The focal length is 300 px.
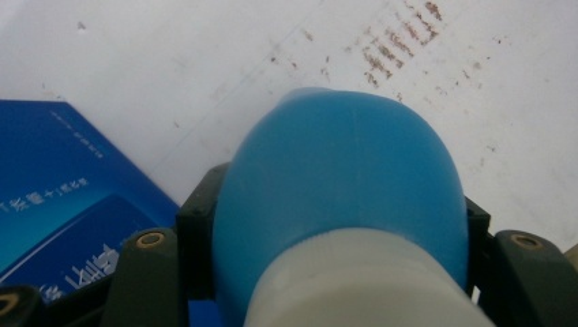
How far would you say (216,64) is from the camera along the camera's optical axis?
0.763 ft

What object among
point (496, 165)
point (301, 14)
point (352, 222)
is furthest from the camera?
point (496, 165)

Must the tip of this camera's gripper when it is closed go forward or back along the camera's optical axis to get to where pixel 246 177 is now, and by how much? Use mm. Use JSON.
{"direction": "back", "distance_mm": 38}

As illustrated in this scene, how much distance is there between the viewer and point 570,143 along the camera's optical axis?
0.785 feet

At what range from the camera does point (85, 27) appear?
9.00 inches

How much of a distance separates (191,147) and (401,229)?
0.21 meters

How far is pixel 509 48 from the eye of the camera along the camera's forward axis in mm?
225

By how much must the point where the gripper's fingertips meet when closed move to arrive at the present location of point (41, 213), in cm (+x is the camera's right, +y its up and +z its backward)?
(-13.9, -1.9, -3.9)

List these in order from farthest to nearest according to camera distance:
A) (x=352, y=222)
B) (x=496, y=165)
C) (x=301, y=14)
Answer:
(x=496, y=165) → (x=301, y=14) → (x=352, y=222)

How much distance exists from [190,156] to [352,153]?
0.20 metres

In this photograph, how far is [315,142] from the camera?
7.3cm

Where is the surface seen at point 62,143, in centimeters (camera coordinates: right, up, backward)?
(-15.5, 1.4, -20.1)

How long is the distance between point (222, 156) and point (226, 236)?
181 millimetres

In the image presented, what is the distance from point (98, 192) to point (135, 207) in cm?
2.7

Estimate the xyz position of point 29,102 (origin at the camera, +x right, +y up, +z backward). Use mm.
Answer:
(-181, 43, -206)

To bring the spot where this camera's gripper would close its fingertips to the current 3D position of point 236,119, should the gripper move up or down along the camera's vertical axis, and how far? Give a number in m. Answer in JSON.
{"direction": "up", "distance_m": 0.043}

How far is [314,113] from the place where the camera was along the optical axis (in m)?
0.08

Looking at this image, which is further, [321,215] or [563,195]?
[563,195]

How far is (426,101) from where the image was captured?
0.772 ft

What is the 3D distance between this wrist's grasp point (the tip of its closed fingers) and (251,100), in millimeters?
144

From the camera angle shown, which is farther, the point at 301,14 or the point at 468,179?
the point at 468,179

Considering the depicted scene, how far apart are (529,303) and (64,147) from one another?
0.25 m

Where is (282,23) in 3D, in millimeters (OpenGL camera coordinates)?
(-4, 107, -225)

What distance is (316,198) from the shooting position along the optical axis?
6.7cm

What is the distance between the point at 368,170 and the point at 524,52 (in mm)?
241

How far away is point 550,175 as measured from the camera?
0.805 ft

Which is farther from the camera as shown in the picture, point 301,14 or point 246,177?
point 301,14
